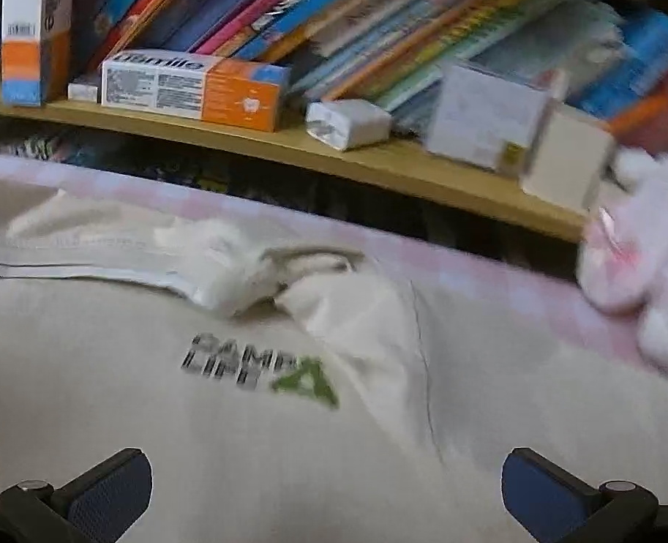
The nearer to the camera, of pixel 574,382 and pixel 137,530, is pixel 137,530.
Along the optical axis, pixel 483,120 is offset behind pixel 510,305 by 5 cm.
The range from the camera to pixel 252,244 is 28 cm.
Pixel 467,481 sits 23 cm from the camera.
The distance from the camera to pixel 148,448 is 21 cm.
